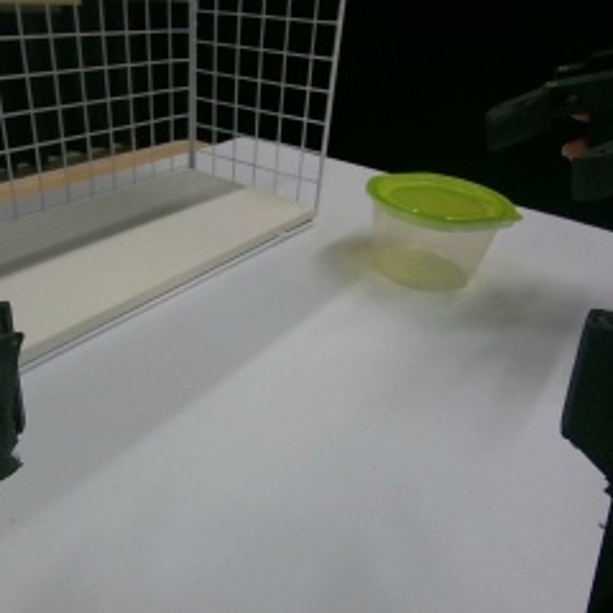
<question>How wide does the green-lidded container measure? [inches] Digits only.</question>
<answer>3.3</answer>
